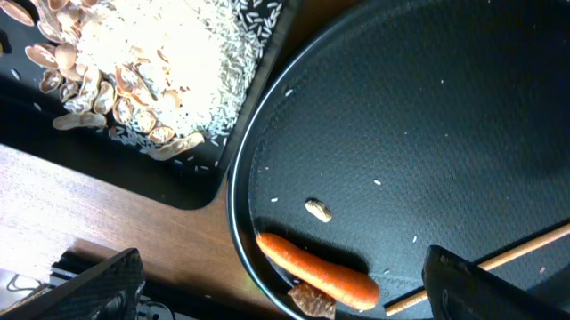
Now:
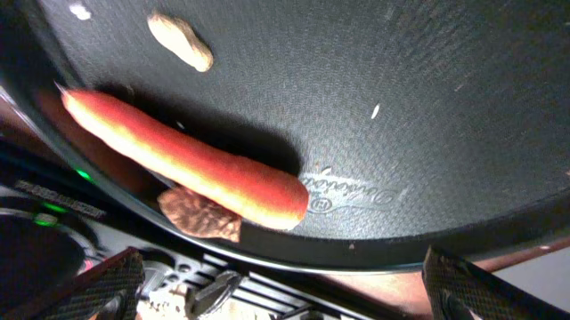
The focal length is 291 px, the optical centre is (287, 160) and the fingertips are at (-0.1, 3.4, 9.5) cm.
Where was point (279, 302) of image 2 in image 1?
out of view
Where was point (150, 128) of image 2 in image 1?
[295, 252]
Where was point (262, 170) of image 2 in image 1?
[354, 274]
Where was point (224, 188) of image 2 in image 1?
[334, 285]
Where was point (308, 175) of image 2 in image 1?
[375, 274]
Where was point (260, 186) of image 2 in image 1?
[352, 283]
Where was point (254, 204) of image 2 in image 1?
[350, 294]
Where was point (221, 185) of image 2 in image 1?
[332, 283]
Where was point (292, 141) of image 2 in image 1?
[367, 255]
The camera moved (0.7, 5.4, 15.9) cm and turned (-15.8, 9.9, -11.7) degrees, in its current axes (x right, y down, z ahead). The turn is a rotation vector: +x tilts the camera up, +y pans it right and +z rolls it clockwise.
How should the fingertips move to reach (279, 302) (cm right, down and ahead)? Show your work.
Same point in image 1: out of view, so can't triangulate
Depth ≈ 28.4 cm
Right of the camera ≈ -0.8 cm
Down from the camera ≈ 14.1 cm
From the fingertips = (right, down, depth) − fingertips = (-0.8, 14.1, 28.4) − (-0.1, 3.4, 9.5) = (-0.7, 10.7, 18.9) cm
Between the fingers? no
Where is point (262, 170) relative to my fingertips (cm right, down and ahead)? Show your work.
Same point in image 1: (354, 274)
Lens distortion: too large to triangulate
Depth ≈ 16.1 cm
Right of the camera = (x − centre x) × depth ÷ focal length = (262 − 287) × 16.1 ÷ 291 = -1.4 cm
Down from the camera = (y − centre y) × depth ÷ focal length = (170 − 160) × 16.1 ÷ 291 = 0.6 cm
From the fingertips = (right, down, depth) − fingertips = (-1.4, 0.6, 16.1) − (-0.1, 3.4, 9.5) = (-1.3, -2.8, 6.6) cm
Between the fingers? no
